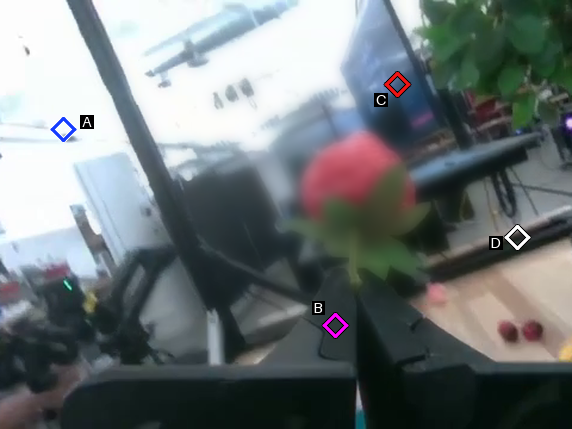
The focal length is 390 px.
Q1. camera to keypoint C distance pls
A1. 109.1 centimetres

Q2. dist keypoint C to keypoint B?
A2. 113.8 centimetres

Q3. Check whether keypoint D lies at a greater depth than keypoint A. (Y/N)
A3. N

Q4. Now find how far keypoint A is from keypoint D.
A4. 411.2 centimetres

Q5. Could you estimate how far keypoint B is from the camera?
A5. 7.0 centimetres

